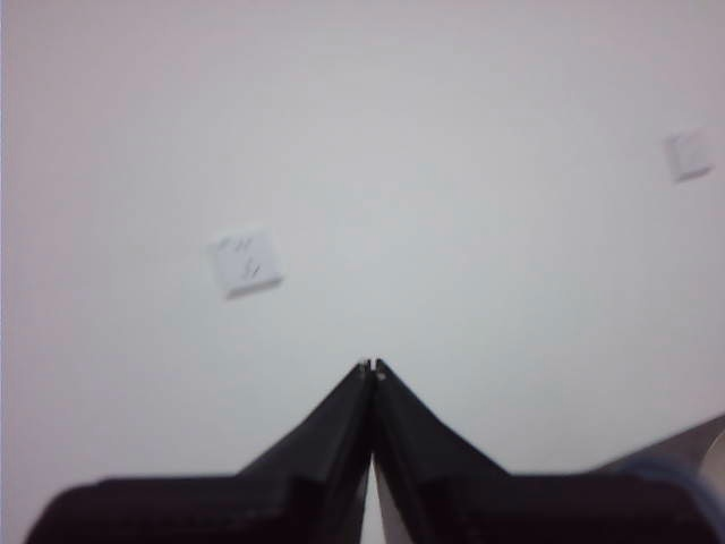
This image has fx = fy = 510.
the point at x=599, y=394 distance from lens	848 mm
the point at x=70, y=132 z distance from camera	695 mm
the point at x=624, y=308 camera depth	863 mm
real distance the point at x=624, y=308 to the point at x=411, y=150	443 mm
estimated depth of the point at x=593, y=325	852 mm
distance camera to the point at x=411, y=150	803 mm
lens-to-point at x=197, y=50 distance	736 mm
